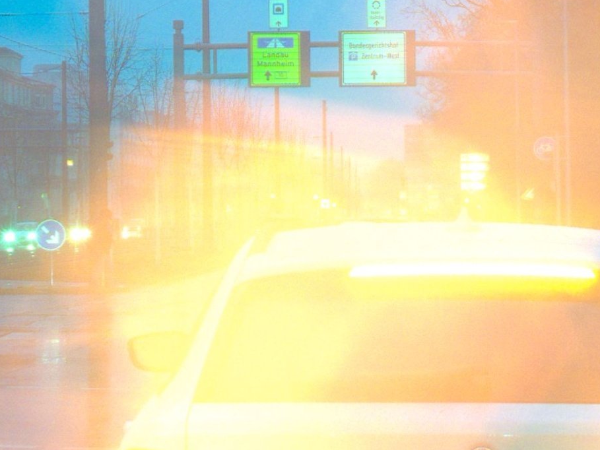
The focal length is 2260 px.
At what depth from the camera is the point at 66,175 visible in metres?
45.1

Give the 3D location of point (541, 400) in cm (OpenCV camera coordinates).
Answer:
(52, 38, 489)

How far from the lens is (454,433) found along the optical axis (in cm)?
487

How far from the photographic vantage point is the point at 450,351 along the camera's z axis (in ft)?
16.1

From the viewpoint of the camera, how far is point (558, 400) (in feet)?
16.0

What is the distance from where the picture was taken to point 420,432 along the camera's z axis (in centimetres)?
489

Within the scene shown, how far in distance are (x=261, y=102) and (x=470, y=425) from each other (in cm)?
6479

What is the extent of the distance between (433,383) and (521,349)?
208 mm

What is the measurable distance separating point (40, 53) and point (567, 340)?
147 ft

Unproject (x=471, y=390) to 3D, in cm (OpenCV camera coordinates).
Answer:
(37, 36, 489)

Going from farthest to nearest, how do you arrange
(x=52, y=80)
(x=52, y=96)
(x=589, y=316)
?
(x=52, y=96)
(x=52, y=80)
(x=589, y=316)

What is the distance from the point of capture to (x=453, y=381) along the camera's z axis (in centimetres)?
489

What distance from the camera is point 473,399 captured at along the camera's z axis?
4897 millimetres

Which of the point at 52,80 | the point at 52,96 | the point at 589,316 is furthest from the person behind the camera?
the point at 52,96

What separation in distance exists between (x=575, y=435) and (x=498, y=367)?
220mm

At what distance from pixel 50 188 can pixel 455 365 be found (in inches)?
1593

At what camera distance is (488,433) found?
192 inches

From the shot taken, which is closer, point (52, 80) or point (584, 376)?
point (584, 376)

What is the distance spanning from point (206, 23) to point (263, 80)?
2.43m

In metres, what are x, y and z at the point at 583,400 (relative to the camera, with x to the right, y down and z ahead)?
(0.61, 0.38, 4.87)

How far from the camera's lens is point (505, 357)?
488cm

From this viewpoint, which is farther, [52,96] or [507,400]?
[52,96]
